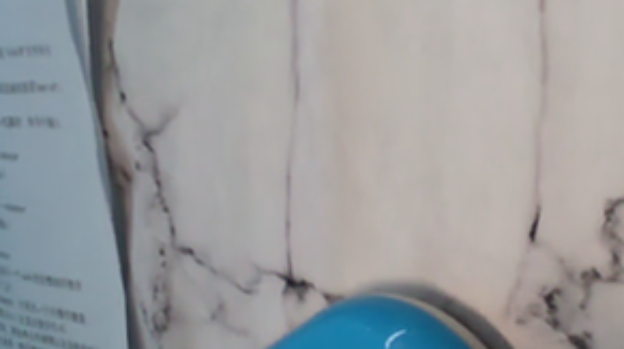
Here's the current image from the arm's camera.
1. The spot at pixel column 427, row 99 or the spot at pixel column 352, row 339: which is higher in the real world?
The spot at pixel column 352, row 339 is higher.
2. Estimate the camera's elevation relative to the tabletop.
It's 8.7 inches up.
